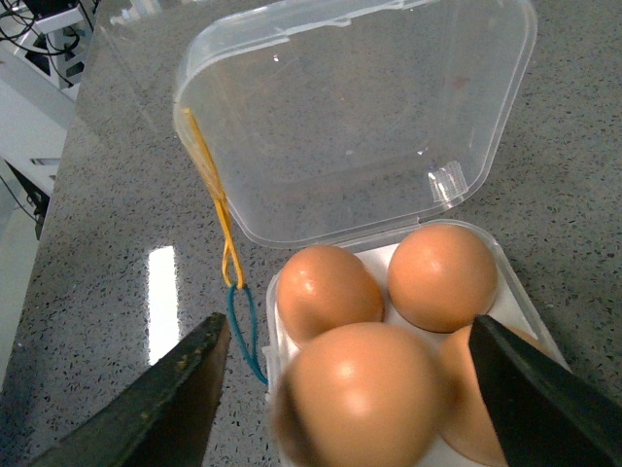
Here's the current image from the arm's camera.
How far is the surface at (605, 402) from where the picture was taken?
1) 4.0 centimeters 2) 6.7 centimeters
2
Would the orange-brown egg near (365, 399) be farther from the viewpoint than the surface at (604, 332)?
1) No 2) Yes
1
is the surface at (586, 128) more distant from the lens than the surface at (358, 439)
1) Yes 2) No
1
How far into the scene is the surface at (80, 323), counting from the camera?
1) 35.3 centimeters 2) 9.3 centimeters 3) 14.5 centimeters 4) 22.6 centimeters
4
Give an estimate of the distance between the surface at (385, 292) and the orange-brown egg near (365, 399).
1) 37.6 centimeters 2) 12.9 centimeters 3) 7.6 centimeters 4) 22.0 centimeters
3
